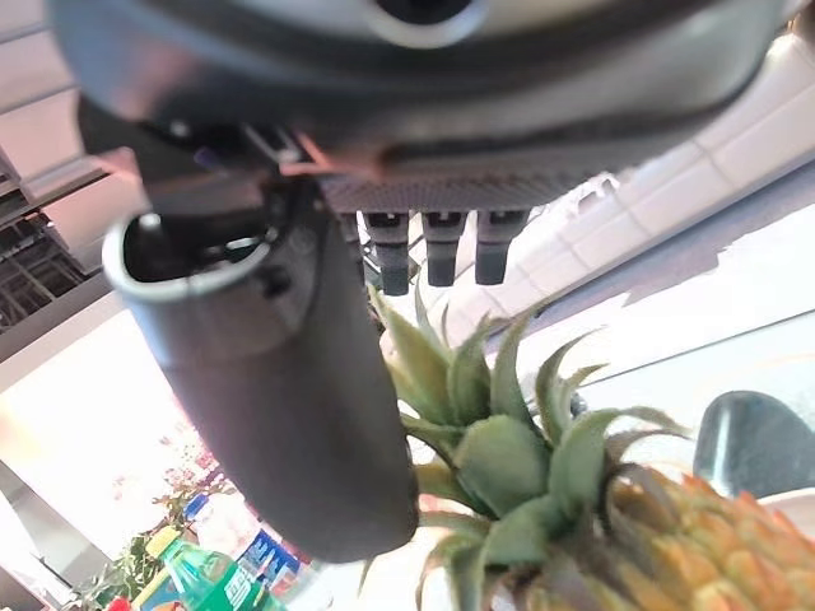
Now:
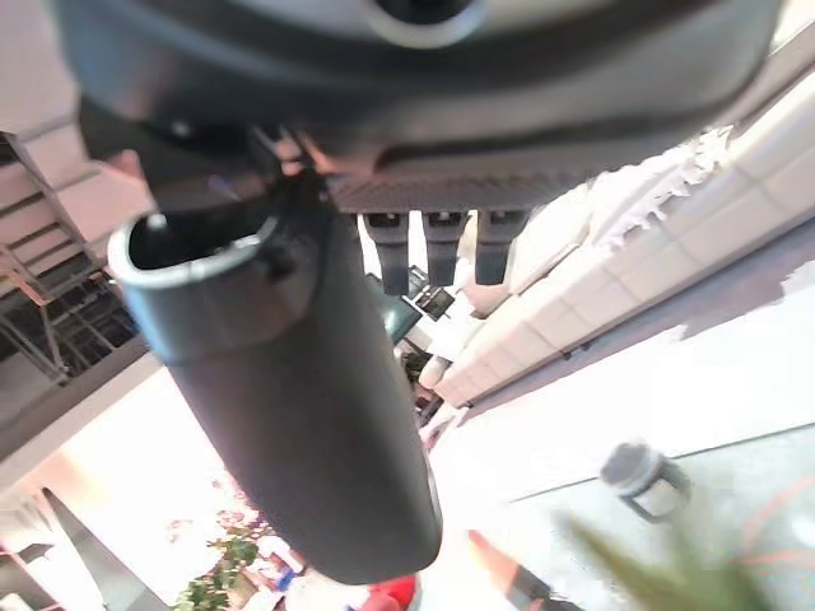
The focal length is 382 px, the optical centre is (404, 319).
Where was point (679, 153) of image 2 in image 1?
hidden
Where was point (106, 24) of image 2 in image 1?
on the gripper
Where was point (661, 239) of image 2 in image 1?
[613, 208]
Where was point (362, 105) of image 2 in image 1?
on the gripper
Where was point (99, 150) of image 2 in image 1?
on the gripper
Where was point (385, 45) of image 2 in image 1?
on the gripper
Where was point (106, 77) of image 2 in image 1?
on the gripper
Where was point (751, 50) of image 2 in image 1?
on the gripper
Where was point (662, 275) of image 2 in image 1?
[613, 245]
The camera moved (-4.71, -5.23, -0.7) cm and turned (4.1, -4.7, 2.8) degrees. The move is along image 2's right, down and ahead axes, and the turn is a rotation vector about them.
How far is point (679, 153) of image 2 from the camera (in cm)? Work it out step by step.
In image 1: hidden, so can't triangulate
Depth by eye: about 101.6 cm
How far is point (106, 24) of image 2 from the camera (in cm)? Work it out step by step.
In image 1: it moves with the camera, so can't triangulate
Depth by eye: about 3.9 cm
